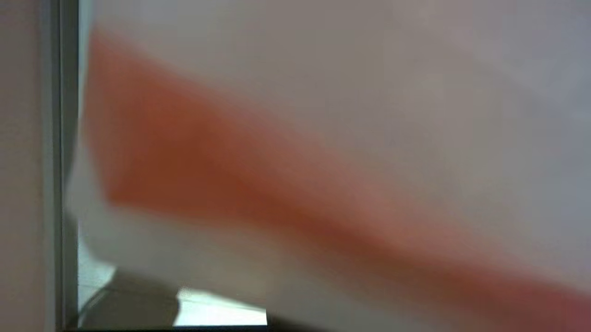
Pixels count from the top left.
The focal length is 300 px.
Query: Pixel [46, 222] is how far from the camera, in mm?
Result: 388 mm.
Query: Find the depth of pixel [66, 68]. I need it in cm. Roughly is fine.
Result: 38 cm.
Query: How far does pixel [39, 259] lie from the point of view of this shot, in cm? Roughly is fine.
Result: 38 cm.
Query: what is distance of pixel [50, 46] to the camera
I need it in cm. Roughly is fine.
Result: 37 cm.
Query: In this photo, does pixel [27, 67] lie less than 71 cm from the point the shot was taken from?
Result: Yes.
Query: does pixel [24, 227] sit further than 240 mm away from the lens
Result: Yes.
